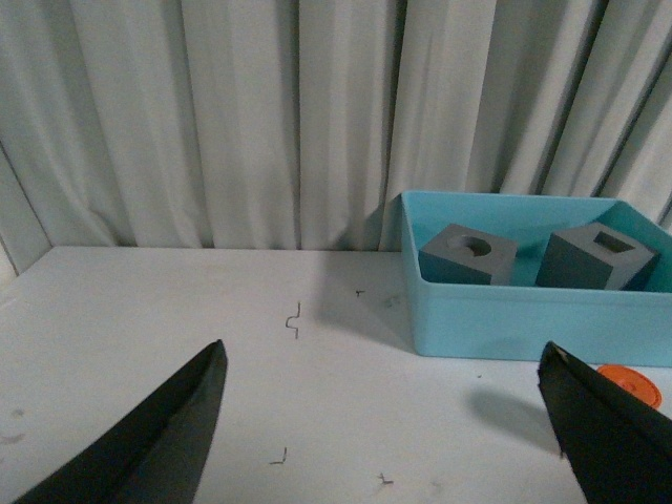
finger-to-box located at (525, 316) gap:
370 mm.
